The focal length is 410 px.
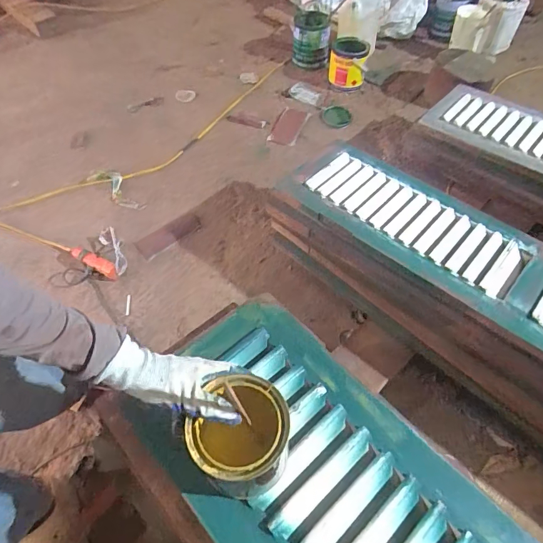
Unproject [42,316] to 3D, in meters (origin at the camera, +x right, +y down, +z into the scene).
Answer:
(-0.209, 0.041, 0.376)

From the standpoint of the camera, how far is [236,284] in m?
1.214

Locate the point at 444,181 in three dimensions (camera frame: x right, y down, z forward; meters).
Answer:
(0.591, -0.307, 1.407)

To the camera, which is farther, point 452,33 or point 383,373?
point 452,33

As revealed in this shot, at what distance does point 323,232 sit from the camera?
3.314ft

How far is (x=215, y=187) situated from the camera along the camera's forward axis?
1.413 metres

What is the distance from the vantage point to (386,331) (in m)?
1.063

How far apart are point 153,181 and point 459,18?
1575 millimetres

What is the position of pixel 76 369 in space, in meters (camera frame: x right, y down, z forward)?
(-0.197, 0.099, 0.415)

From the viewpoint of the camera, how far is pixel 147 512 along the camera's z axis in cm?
81.5

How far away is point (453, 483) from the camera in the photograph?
52.5 centimetres

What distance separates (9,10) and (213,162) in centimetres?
132.9

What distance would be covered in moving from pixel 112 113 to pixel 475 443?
165.3cm

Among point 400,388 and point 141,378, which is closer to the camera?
point 141,378

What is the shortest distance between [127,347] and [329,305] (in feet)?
2.628

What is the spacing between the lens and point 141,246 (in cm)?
128.9

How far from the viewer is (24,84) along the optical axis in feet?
5.557

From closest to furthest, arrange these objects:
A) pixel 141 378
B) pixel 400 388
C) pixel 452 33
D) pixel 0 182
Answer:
pixel 141 378, pixel 400 388, pixel 0 182, pixel 452 33

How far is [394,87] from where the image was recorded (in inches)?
72.21

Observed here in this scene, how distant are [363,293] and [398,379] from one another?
0.757 feet

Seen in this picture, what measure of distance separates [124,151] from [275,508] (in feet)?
4.534

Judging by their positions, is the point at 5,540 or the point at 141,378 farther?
the point at 5,540

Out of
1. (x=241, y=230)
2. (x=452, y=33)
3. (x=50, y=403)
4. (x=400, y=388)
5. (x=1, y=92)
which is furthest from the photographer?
(x=452, y=33)
